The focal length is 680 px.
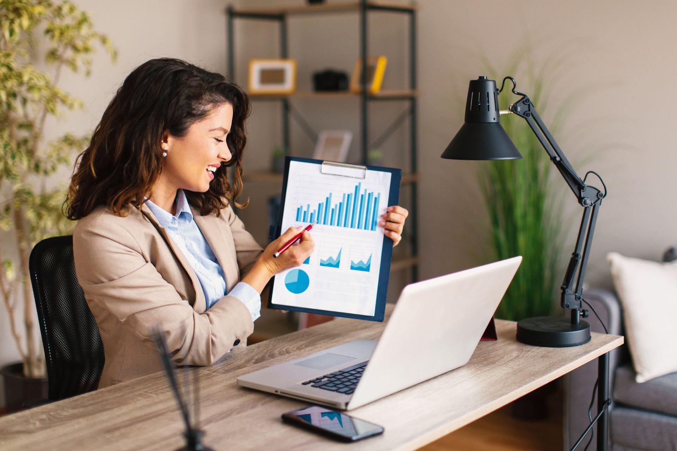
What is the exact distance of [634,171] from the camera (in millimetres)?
2930

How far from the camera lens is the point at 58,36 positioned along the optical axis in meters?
2.77

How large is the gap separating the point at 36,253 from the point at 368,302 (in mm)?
801

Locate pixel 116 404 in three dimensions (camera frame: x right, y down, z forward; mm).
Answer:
(-402, 324, 1229)

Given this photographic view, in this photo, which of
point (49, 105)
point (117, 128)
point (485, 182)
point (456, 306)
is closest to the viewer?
point (456, 306)

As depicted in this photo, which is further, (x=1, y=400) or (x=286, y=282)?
(x=1, y=400)

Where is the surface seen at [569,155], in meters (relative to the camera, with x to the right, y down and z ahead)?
(1.06, -0.32, 3.12)

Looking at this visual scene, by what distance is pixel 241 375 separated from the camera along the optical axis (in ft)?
4.49

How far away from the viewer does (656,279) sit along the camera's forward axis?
244 cm

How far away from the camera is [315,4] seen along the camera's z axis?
360 cm

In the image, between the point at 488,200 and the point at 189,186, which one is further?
the point at 488,200

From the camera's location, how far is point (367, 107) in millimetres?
3580

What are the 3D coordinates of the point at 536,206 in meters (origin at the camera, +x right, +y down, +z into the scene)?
(0.84, -0.08, 2.88)

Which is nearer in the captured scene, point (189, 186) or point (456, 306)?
point (456, 306)

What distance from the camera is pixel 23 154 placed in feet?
8.78

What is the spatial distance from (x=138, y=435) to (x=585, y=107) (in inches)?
101

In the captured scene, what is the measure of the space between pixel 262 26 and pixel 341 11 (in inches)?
27.3

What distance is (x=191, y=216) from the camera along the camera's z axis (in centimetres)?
170

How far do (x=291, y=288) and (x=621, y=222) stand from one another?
193cm

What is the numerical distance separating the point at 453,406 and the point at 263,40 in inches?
130

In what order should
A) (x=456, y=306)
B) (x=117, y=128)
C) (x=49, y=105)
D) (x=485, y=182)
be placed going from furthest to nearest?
(x=485, y=182) → (x=49, y=105) → (x=117, y=128) → (x=456, y=306)

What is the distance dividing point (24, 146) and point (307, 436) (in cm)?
228

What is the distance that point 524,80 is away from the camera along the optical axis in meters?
3.19
